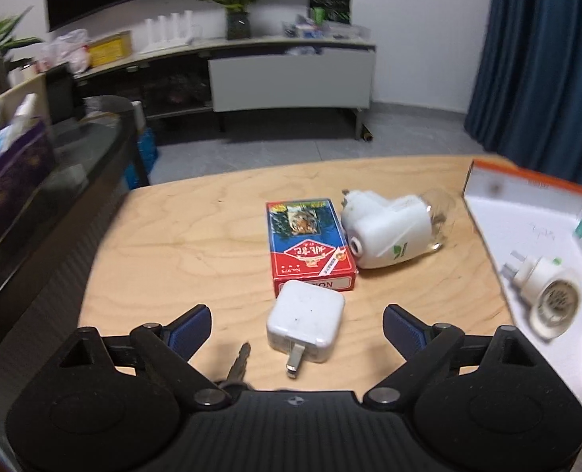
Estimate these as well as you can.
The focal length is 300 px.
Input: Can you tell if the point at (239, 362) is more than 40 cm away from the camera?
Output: no
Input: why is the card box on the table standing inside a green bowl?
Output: it isn't in a bowl, it's lying directly on the tabletop.
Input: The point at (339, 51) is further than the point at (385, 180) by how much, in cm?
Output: 55.4 cm
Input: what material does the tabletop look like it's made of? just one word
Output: wood
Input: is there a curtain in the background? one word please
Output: yes
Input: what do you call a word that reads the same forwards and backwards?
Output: a palindrome
